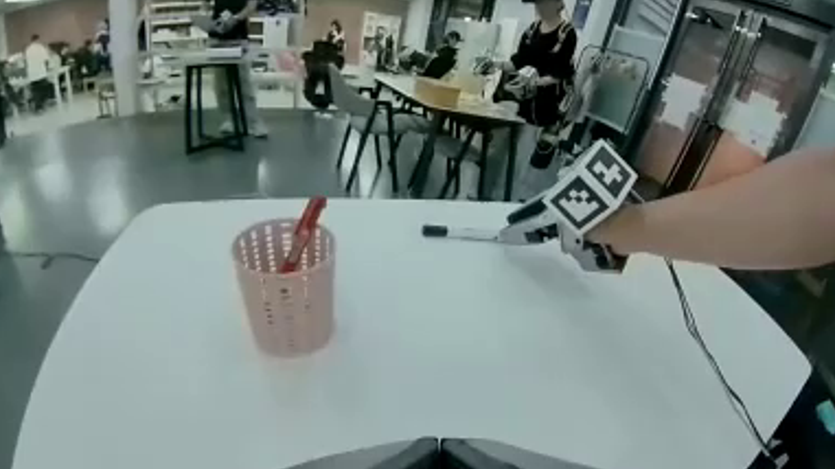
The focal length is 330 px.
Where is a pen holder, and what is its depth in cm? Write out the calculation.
Location: (290, 307)
Opposite edges: (242, 287), (332, 287)
Apparent size = 332 − 242 = 90 px
Physical size ≈ 7.5 cm
Distance = focal length × physical size ÷ apparent size = 330 × 7.5 ÷ 90 = 27.5 cm
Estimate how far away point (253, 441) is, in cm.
22.8
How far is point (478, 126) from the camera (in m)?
1.785
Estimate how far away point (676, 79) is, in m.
2.919
